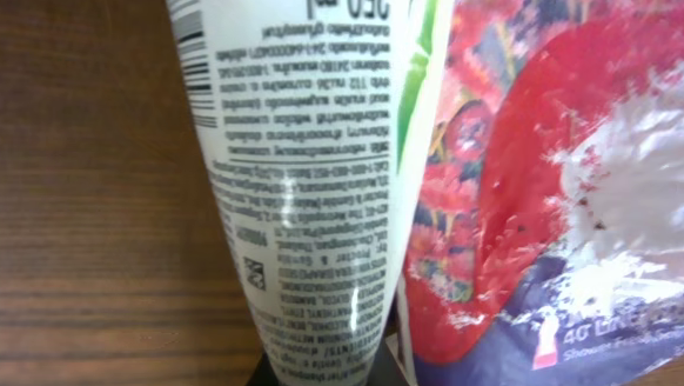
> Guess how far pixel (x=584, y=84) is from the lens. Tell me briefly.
That's 131 millimetres.
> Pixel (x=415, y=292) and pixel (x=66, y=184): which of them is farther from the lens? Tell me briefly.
Farther: pixel (x=415, y=292)
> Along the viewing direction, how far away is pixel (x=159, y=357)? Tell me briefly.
125 millimetres.
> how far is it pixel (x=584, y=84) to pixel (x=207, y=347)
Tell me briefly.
~157 millimetres
